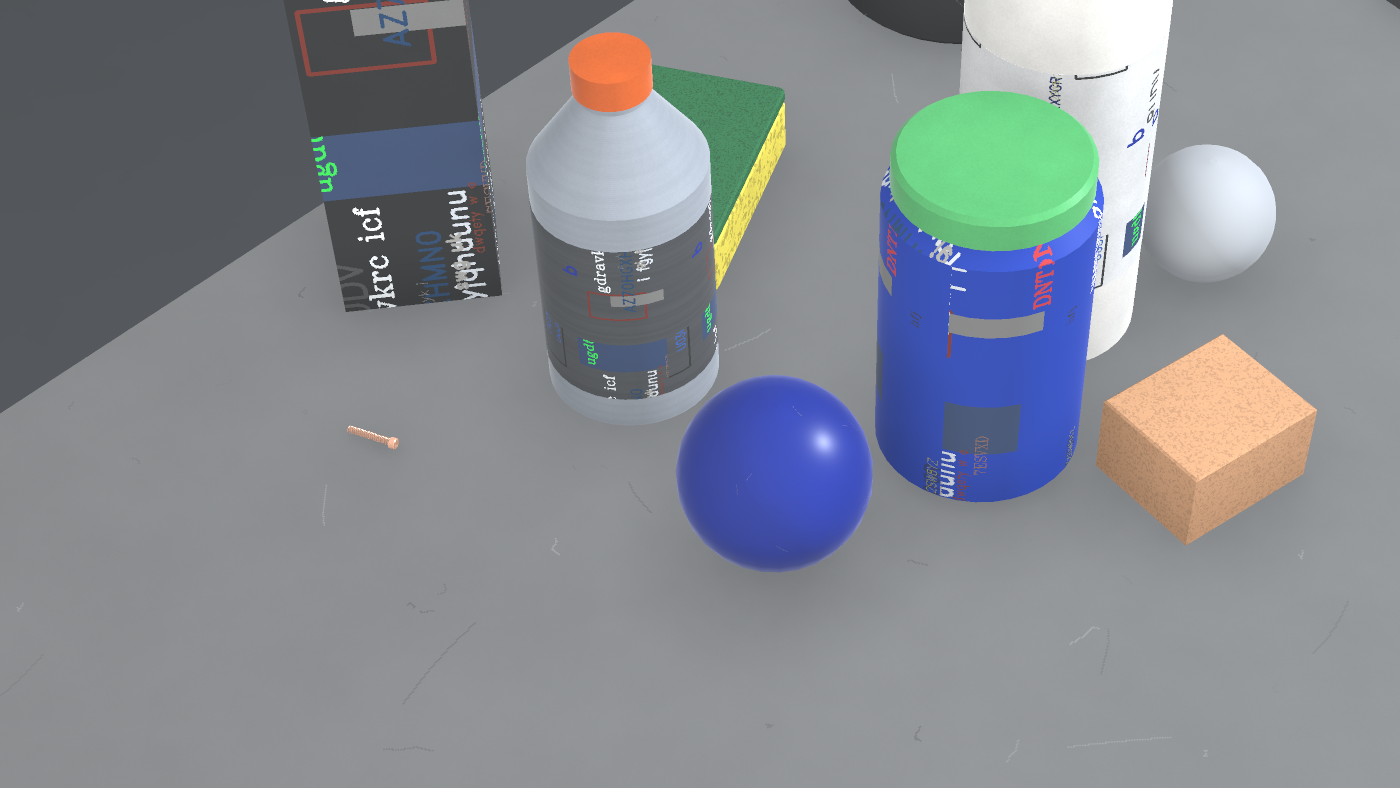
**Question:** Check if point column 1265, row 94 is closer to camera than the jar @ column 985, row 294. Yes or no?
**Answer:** no

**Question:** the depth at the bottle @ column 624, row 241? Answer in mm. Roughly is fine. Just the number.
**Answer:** 881

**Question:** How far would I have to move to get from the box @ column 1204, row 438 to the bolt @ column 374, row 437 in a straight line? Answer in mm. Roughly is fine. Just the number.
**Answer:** 323

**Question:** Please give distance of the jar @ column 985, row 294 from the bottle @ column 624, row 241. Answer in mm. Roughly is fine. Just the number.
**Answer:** 139

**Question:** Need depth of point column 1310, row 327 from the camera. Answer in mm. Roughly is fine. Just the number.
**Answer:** 977

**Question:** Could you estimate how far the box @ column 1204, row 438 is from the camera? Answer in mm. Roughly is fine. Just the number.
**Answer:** 886

